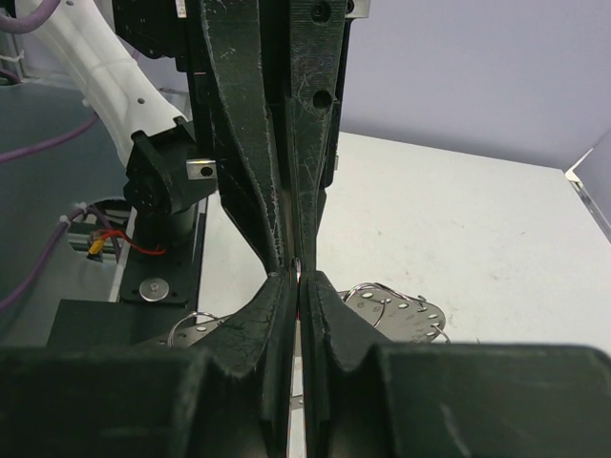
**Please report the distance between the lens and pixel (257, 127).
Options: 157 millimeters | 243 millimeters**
157 millimeters

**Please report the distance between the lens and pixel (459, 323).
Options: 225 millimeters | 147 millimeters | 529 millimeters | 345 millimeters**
529 millimeters

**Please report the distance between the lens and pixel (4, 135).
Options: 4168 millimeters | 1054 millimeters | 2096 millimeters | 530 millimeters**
530 millimeters

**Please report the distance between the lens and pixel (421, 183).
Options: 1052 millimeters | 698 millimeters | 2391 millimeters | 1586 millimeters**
698 millimeters

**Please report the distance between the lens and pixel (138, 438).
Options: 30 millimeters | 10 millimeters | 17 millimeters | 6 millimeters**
30 millimeters

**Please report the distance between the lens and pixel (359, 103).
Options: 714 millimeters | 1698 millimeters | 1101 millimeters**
714 millimeters

